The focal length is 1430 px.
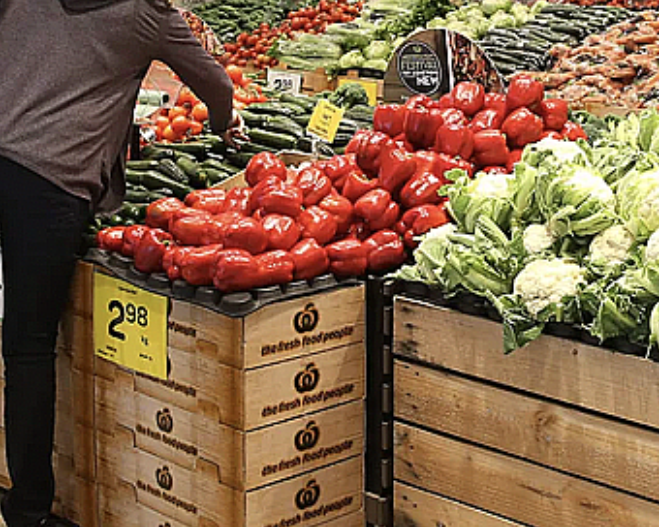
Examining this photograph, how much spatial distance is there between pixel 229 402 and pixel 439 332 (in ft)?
1.67

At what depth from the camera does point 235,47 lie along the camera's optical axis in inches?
328

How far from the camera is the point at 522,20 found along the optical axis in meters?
8.26

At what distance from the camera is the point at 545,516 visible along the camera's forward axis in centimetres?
316

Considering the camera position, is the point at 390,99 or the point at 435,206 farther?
the point at 390,99

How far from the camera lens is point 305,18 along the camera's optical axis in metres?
8.62

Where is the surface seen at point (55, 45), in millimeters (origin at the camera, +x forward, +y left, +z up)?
(3490, 675, 536)

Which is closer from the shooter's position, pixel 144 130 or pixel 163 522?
pixel 163 522

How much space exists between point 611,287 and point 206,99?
1367mm

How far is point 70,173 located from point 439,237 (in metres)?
0.91

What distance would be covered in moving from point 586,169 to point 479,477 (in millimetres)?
764

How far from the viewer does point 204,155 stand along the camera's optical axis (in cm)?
435

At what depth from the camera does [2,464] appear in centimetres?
411

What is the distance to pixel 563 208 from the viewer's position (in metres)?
3.23

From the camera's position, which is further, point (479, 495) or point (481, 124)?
point (481, 124)

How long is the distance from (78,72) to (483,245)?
1080 millimetres

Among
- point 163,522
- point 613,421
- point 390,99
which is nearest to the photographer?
point 613,421

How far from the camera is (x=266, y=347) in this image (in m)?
3.29

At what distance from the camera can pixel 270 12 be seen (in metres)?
8.97

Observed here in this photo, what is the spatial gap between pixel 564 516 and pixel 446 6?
5857mm

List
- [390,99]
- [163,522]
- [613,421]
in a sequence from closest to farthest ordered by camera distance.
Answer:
[613,421], [163,522], [390,99]

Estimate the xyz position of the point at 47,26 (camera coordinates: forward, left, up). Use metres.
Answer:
(3.49, 0.70, 0.58)

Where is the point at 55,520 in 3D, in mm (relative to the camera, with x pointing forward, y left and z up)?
(3968, 757, -708)
